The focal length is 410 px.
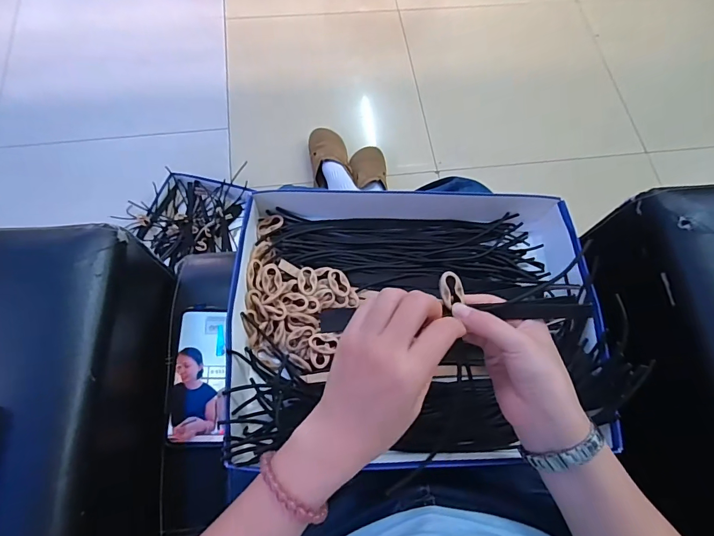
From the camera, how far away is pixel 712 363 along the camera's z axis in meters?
0.393

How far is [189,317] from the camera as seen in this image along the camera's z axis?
20.63 inches

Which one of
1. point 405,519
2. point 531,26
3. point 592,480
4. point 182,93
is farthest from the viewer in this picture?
point 531,26

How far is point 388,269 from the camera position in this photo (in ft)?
1.518

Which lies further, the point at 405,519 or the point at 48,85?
the point at 48,85

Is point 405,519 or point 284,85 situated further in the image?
point 284,85

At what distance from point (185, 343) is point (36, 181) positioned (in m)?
0.872

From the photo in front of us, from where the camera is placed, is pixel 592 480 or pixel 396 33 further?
pixel 396 33

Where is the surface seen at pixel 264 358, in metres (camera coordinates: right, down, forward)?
(-0.096, 0.094, 0.428)

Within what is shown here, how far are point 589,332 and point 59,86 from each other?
143.0 cm

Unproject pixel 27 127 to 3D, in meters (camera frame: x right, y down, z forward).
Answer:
(-0.886, -0.377, 1.100)

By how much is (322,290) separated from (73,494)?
27.7cm

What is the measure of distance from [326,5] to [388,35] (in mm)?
243

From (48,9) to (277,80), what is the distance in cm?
93.2

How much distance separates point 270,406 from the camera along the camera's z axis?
0.374 m

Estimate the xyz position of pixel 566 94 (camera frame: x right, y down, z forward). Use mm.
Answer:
(616, -511, 1204)

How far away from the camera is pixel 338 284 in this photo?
44.3 centimetres

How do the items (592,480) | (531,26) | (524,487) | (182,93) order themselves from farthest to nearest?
1. (531,26)
2. (182,93)
3. (524,487)
4. (592,480)

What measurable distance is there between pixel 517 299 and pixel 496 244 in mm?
152

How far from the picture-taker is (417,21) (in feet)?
4.167

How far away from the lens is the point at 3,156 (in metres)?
1.055

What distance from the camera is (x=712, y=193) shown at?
44.6cm

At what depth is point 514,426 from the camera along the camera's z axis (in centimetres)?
32.2
